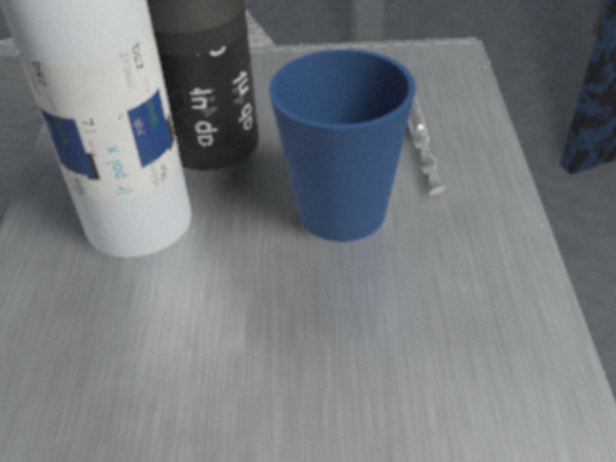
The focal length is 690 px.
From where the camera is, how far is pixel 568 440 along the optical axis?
0.29 meters

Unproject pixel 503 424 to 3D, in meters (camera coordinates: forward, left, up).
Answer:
(0.293, -0.084, -0.083)

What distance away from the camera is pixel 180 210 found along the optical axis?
379mm

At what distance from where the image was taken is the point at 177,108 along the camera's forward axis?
1.315 ft

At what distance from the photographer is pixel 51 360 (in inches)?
12.87

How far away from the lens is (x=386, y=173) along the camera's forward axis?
0.35 m

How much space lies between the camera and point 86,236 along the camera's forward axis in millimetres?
389

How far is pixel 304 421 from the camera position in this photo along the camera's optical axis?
0.30m

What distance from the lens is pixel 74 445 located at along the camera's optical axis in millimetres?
293

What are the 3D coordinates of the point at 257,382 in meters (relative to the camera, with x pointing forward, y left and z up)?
(0.313, 0.023, -0.070)

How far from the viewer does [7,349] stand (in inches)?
13.09
